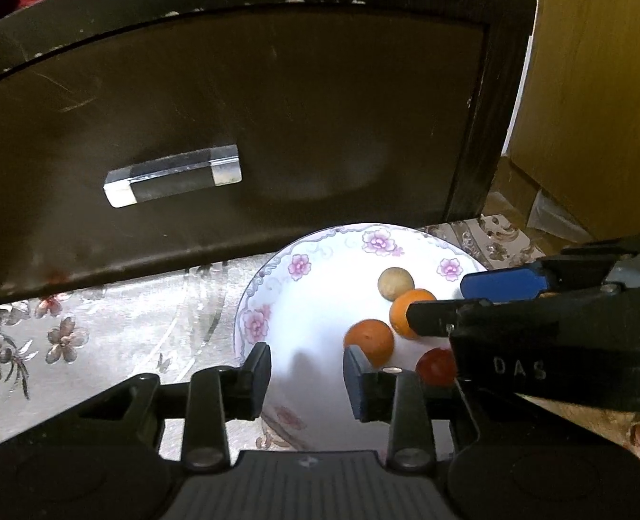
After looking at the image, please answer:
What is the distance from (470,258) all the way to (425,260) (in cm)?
3.6

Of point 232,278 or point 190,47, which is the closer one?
point 190,47

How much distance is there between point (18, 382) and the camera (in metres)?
0.19

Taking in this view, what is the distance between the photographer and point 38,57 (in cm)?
12.7

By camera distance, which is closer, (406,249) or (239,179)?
(239,179)

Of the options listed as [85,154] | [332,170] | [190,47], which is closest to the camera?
[190,47]

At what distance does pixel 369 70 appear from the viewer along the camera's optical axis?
0.20 meters

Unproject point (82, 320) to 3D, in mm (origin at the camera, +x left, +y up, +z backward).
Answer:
(188, -47, -231)

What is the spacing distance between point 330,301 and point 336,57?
16.4cm

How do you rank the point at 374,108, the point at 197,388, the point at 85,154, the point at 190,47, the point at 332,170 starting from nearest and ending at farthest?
the point at 197,388 → the point at 190,47 → the point at 85,154 → the point at 374,108 → the point at 332,170

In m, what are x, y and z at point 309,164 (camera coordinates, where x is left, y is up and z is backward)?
(0.007, 0.067, -0.243)

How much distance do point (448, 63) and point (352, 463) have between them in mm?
249

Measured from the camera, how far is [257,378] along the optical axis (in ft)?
0.37

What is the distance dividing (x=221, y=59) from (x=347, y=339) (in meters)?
0.18

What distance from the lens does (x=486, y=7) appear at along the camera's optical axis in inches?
7.01

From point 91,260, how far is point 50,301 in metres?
0.06

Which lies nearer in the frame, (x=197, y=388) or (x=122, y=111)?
(x=197, y=388)

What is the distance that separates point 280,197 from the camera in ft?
0.84

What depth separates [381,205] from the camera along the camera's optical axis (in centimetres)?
28.8

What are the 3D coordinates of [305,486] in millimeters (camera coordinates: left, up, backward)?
(2, -39, -51)

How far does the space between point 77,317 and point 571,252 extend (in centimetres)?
34.3

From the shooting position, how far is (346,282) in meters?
0.26

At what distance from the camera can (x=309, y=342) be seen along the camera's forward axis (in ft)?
0.73
